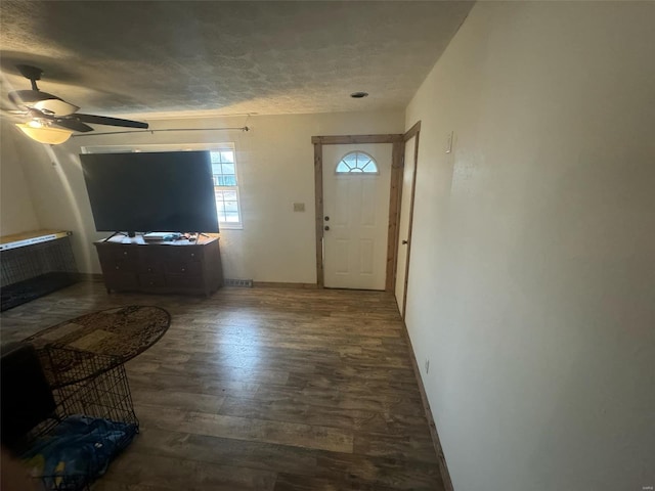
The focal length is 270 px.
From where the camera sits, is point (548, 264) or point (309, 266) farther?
point (309, 266)

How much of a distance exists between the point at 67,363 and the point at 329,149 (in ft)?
10.9

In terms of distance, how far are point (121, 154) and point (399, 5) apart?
379cm

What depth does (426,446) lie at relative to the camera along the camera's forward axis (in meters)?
1.67

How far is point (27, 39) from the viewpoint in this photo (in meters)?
1.45

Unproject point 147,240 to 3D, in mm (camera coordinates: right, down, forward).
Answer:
(-2473, -63, 3668)

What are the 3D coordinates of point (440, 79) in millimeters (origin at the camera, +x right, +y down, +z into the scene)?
(735, -1081, 1732)

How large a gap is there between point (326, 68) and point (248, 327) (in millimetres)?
2600

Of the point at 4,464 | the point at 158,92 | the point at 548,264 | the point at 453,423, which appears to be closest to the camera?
the point at 4,464

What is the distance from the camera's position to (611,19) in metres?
0.54

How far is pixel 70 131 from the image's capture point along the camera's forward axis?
7.51 ft

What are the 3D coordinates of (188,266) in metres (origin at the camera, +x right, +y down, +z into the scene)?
(-1.88, 0.29, 3.62)

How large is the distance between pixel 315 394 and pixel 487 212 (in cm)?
178

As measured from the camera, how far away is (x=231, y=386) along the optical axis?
2158 mm

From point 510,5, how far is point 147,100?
10.2ft

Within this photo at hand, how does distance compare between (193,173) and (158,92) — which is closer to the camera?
(158,92)

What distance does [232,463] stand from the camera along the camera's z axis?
1.59m

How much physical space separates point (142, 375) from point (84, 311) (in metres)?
1.87

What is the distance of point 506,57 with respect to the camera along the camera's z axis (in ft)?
3.13

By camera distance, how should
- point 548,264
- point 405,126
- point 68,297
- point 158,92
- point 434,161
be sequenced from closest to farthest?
point 548,264
point 434,161
point 158,92
point 405,126
point 68,297

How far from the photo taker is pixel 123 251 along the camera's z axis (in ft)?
12.1

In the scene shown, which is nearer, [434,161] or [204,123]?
[434,161]

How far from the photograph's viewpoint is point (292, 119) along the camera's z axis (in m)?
3.40
